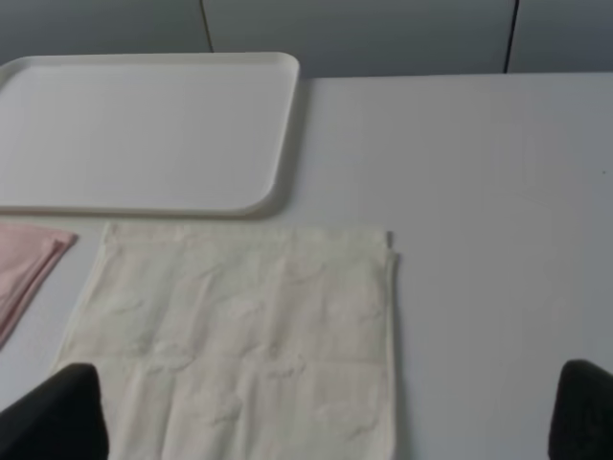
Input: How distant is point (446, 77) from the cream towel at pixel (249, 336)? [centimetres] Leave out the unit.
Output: 38.0
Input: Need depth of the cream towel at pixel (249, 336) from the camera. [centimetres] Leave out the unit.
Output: 43.3
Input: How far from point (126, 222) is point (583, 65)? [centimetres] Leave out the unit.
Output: 53.4
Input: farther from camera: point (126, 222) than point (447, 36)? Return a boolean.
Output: false
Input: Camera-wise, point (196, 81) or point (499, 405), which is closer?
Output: point (499, 405)
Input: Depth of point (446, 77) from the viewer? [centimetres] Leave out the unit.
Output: 64.5
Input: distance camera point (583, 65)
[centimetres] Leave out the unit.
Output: 67.7
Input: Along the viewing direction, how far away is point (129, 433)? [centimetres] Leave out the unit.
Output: 38.7
